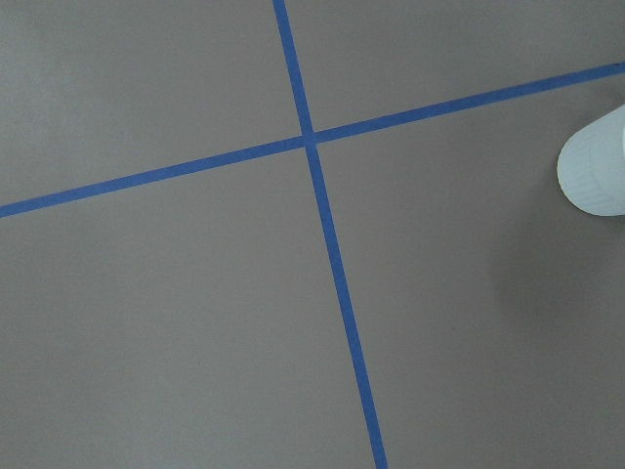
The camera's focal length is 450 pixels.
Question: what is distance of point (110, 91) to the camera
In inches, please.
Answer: 15.7 in

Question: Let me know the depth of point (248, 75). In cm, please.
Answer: 39.4 cm

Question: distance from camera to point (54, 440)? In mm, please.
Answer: 398 mm

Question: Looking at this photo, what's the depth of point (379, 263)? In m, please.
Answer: 0.388 m

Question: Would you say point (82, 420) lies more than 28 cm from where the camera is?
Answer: yes

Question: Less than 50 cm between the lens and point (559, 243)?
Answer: yes

